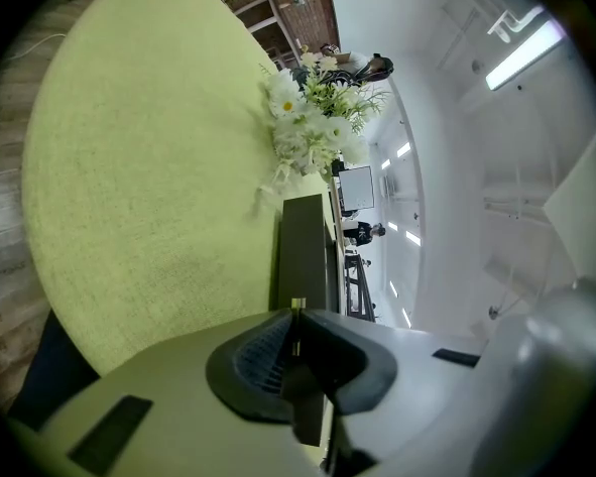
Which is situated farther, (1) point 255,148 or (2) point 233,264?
(1) point 255,148

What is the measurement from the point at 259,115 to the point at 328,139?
8.1 centimetres

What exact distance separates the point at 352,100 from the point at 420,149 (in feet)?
9.012

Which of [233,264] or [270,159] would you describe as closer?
[233,264]

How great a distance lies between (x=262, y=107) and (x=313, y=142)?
80 mm

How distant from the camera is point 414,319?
8.052ft

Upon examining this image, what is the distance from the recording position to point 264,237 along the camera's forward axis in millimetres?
129

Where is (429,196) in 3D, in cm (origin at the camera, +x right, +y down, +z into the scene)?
(204.4, -65.3, 191.8)

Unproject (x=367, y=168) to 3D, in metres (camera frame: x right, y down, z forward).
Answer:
(1.822, -1.810, 3.587)

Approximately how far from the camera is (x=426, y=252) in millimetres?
2130

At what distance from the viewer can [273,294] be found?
130mm

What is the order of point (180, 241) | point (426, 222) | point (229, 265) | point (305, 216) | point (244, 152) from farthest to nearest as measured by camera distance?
point (426, 222) > point (305, 216) > point (244, 152) > point (229, 265) > point (180, 241)

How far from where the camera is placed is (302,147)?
15.1 centimetres

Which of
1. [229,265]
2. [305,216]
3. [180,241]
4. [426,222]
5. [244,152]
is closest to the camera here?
[180,241]

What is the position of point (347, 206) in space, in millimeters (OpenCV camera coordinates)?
(1372, -893, 4076)

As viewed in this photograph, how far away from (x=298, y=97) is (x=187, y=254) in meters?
0.177

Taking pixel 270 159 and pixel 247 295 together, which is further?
pixel 270 159

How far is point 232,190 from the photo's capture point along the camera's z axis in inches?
3.78

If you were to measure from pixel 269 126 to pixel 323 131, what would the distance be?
7.1cm

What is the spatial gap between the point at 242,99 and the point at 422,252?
121.67 inches

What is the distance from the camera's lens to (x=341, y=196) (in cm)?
418.1

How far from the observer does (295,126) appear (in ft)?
0.456

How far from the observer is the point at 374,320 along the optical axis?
109.0 cm
